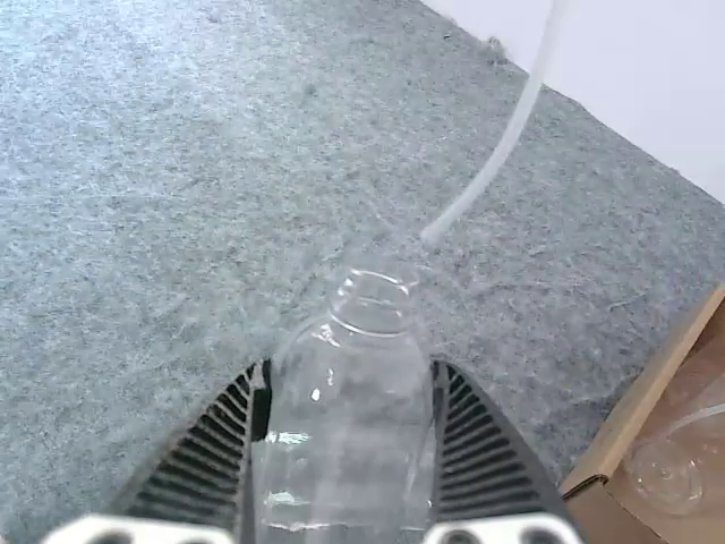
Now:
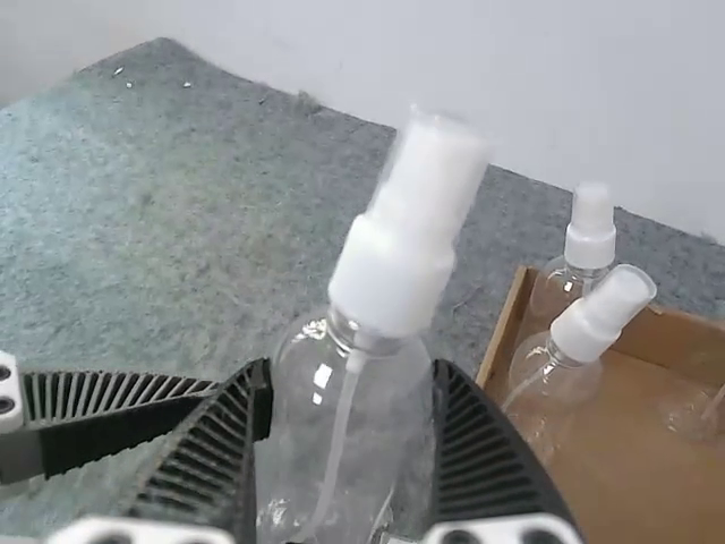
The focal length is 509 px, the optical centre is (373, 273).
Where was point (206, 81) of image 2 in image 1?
[395, 0]
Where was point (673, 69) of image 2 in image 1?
out of view
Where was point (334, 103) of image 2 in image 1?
[521, 61]
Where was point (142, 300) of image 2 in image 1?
[284, 183]
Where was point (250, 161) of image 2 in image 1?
[422, 88]
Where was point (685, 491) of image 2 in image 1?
out of view
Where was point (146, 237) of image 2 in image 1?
[302, 125]
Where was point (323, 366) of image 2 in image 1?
moved
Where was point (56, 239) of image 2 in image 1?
[215, 98]
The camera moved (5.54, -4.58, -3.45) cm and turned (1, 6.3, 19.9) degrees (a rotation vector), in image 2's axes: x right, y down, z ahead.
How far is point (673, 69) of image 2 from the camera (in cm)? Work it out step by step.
In image 1: out of view, so can't triangulate
Depth by eye: about 36.2 cm
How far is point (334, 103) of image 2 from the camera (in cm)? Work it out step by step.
In image 1: (521, 61)
Lens distortion: small
Corrected for the turn = (521, 61) rotated by (-1, -6.3, -19.9) degrees = (386, 48)
Disparity in y = 48 - 103 = -55 px
Pixels from centre = 48 - 273 = -225 px
Depth = (focal length * move down - pixels from centre * move ahead) / disparity = (509 * (-4.58) - (-225) * (-3.45)) / (-55) = (-2331.22 - 776.25) / (-55) = -3107.47 / (-55) = 56.5 cm
